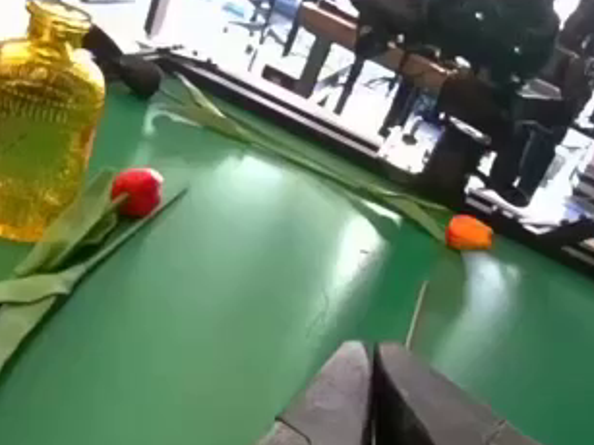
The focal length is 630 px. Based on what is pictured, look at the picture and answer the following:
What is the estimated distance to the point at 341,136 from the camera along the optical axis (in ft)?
2.561

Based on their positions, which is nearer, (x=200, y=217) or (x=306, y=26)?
(x=200, y=217)

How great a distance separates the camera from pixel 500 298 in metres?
0.561

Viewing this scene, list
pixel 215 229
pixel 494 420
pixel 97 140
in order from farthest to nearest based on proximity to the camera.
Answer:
pixel 97 140, pixel 215 229, pixel 494 420

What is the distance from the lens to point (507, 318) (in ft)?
1.741

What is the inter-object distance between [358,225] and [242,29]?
12.703 feet

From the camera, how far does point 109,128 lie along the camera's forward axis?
21.84 inches

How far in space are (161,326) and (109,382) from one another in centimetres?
5.7

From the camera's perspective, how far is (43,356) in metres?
0.292

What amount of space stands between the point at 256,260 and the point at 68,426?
0.208 m

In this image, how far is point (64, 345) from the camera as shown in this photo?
0.304 metres

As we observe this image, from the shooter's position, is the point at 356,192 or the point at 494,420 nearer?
the point at 494,420

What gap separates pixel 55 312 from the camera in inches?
12.69

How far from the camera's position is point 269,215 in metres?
0.526

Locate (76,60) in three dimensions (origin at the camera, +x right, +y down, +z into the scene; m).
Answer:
(-0.119, -0.087, 0.348)

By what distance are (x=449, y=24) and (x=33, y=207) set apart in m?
0.398

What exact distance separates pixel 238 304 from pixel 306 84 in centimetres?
195.5

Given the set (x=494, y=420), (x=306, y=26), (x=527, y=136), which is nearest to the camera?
(x=494, y=420)

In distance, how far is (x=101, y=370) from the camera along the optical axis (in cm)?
29.9

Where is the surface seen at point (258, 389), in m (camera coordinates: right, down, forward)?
(-0.021, 0.089, 0.330)

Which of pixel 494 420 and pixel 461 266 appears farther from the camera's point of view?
pixel 461 266

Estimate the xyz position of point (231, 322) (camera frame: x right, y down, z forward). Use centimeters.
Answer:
(-3.9, 6.0, 37.4)

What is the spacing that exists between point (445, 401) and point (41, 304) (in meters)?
0.271
